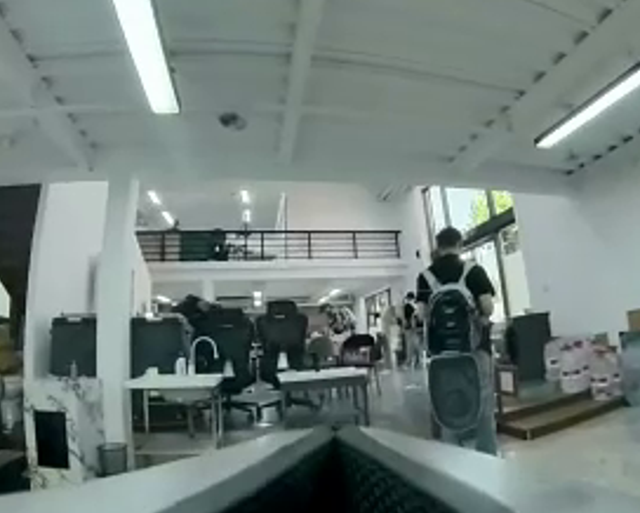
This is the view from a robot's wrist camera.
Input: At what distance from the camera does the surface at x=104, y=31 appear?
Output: 1.92 metres
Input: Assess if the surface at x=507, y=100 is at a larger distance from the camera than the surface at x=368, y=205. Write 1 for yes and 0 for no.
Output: 0
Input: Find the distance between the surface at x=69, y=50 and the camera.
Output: 2.00 metres
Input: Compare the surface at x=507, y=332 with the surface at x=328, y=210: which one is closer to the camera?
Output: The surface at x=507, y=332
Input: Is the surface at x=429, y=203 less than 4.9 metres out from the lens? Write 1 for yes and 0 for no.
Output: 0
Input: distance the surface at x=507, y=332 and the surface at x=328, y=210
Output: 3.60 metres
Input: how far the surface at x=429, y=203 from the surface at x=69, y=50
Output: 5.98 metres
